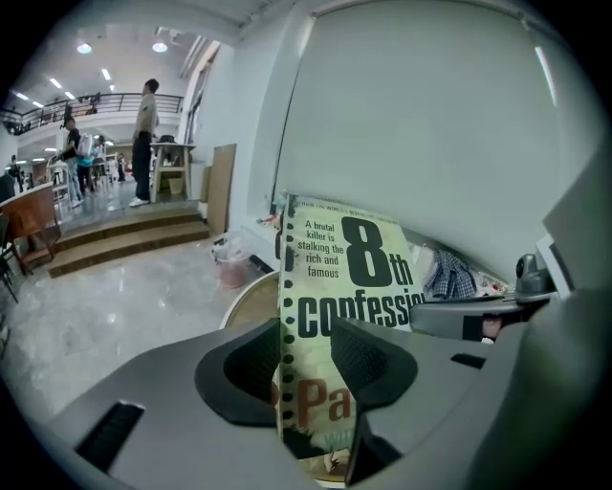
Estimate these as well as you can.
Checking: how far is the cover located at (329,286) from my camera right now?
119 mm.

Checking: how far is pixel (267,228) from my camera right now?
1044 mm.

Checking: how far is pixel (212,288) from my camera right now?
903 mm.

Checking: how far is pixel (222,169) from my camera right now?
1337 mm.

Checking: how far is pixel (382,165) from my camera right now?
662 mm.

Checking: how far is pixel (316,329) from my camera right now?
104 mm.

